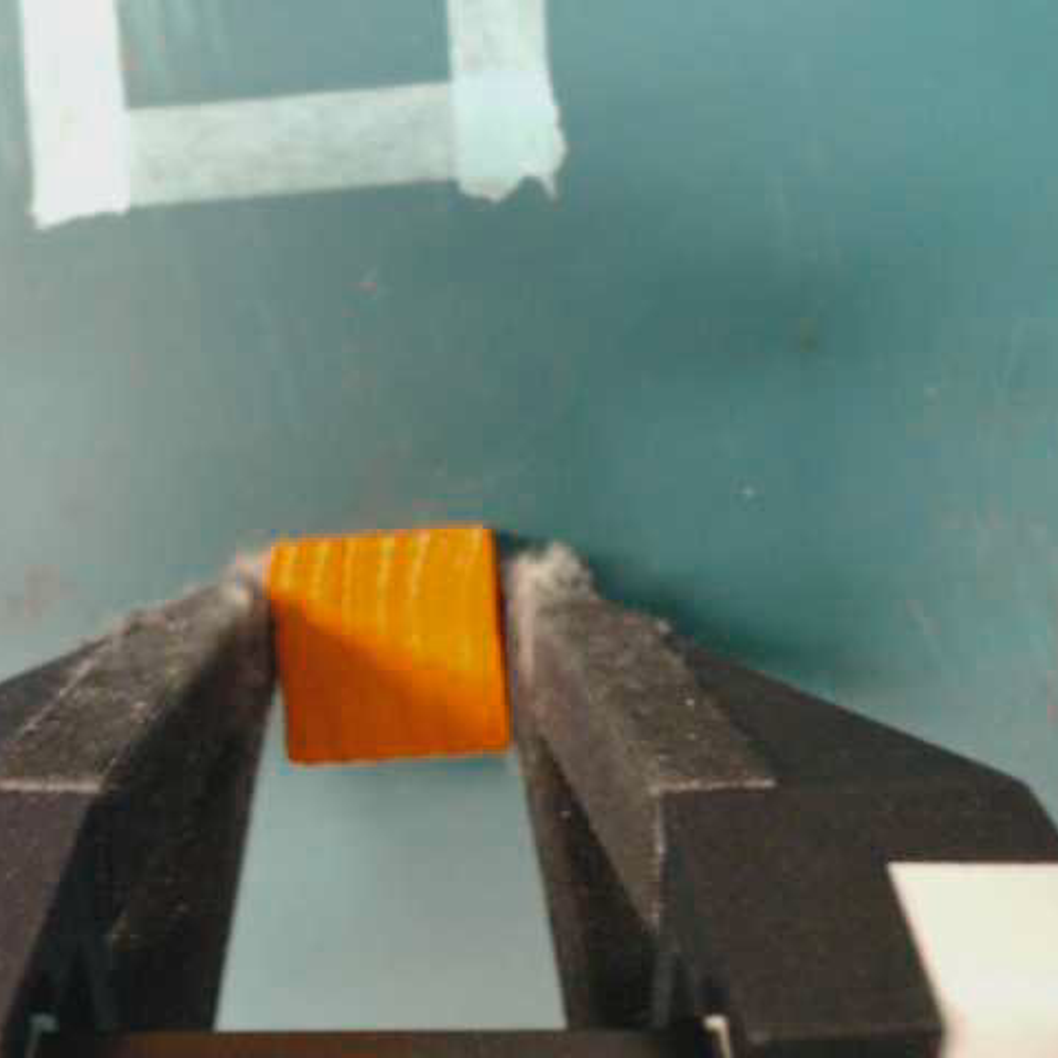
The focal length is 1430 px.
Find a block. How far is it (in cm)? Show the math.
Pixel: (384, 640)
Edges: (377, 531), (396, 759)
Apparent size = √((396 − 377)² + (759 − 531)²) = 229 px
Real size ≈ 2.7 cm
Distance = focal length × real size ÷ apparent size = 1430 × 2.7 ÷ 229 = 16.9 cm
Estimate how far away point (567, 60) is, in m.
0.174
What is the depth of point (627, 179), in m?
0.174
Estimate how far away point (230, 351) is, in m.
0.175
